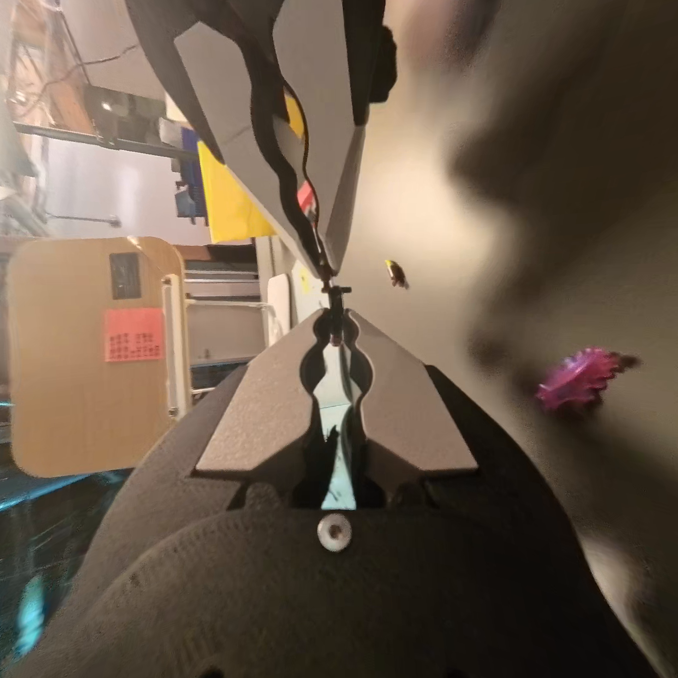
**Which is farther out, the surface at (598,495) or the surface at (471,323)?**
The more distant is the surface at (471,323).

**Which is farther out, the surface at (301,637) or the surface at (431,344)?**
The more distant is the surface at (431,344).

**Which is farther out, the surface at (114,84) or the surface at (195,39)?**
The more distant is the surface at (114,84).

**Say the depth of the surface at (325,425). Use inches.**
About 11.3 in from the camera.

